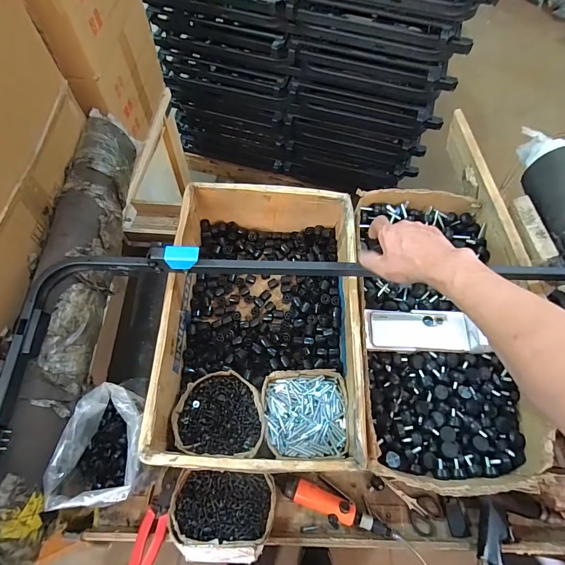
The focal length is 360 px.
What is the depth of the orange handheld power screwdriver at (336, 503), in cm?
67.5
